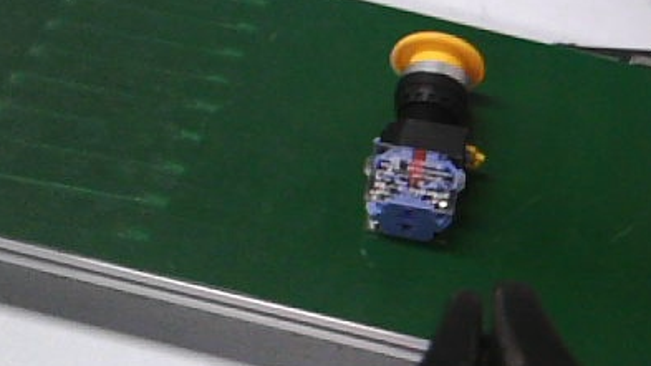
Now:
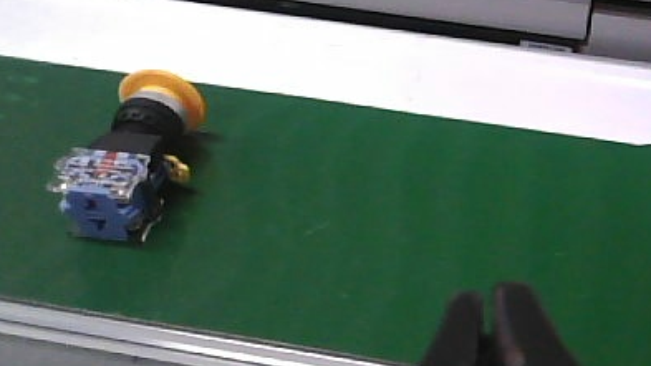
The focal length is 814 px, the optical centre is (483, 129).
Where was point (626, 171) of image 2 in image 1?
[597, 91]
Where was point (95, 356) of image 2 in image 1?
[7, 268]
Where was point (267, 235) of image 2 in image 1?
[195, 147]
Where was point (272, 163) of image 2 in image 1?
[204, 52]
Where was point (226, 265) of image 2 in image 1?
[147, 183]
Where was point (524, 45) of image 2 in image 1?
out of view
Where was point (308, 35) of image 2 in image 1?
out of view
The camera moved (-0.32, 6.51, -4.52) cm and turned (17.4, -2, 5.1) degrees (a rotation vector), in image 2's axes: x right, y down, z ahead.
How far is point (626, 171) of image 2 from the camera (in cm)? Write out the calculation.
Match in image 1: (597, 91)
Lens distortion: small
Without the rotation = (597, 91) rotated by (-17.4, 2, -5.1) degrees = (638, 331)
Disparity in y = 331 - 171 = 160 px
Pixels from centre = 331 - 129 = 202 px
Depth = (focal length × move down - pixels from centre × move ahead) / disparity = (814 × 6.51 - 202 × (-4.52)) / 160 = (5299.14 - (-913.04)) / 160 = 6212.18 / 160 = 38.8 cm
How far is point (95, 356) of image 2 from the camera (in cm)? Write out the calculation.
Match in image 1: (7, 268)
Lens distortion: small
Without the rotation = (7, 268) rotated by (-17.4, 2, -5.1) degrees = (20, 586)
Disparity in y = 586 - 356 = 230 px
Pixels from centre = 586 - 129 = 457 px
Depth = (focal length × move down - pixels from centre × move ahead) / disparity = (814 × 6.51 - 457 × (-4.52)) / 230 = (5299.14 - (-2065.64)) / 230 = 7364.78 / 230 = 32.0 cm
